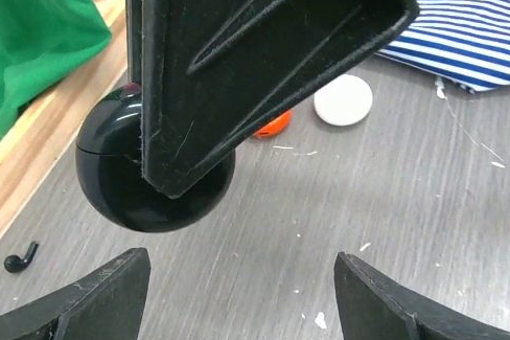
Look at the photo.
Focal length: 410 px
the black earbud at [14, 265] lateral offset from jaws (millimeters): 195 left
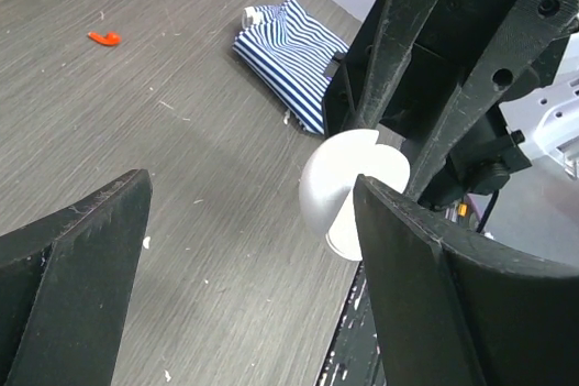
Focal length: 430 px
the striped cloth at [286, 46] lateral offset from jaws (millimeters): 41 right
